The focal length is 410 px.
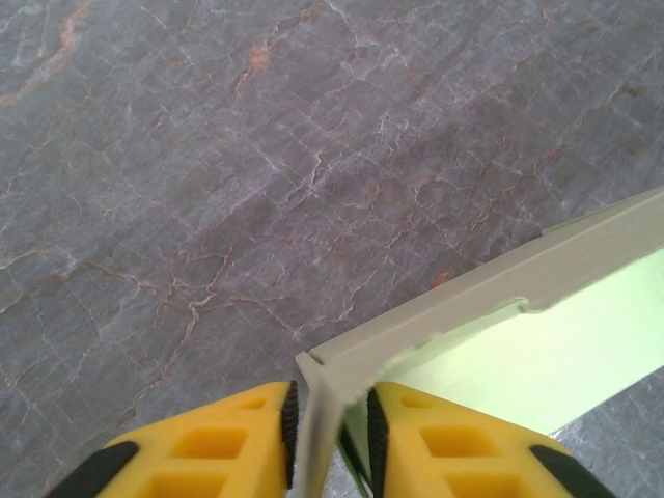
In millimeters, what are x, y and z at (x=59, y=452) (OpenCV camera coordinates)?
(-123, 93, 185)

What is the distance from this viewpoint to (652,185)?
0.243 meters

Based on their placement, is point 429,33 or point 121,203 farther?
point 429,33

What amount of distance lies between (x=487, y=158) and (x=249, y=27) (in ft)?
0.542

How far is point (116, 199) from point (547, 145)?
9.84 inches

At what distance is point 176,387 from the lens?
19.6 cm

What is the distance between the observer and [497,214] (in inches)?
9.10

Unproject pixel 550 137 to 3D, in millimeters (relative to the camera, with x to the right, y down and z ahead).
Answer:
(136, -69, 247)

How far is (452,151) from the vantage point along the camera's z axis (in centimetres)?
23.9

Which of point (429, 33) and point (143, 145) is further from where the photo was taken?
point (429, 33)

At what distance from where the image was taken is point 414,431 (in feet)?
0.205

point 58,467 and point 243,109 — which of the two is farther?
point 243,109

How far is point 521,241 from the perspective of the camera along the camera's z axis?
229 mm

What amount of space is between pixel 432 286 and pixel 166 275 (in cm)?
13.9

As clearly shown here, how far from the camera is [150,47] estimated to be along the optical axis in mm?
242

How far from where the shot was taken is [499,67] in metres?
0.257

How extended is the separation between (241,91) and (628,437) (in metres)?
0.278

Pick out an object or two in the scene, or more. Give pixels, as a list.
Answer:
- paper box [498,301]
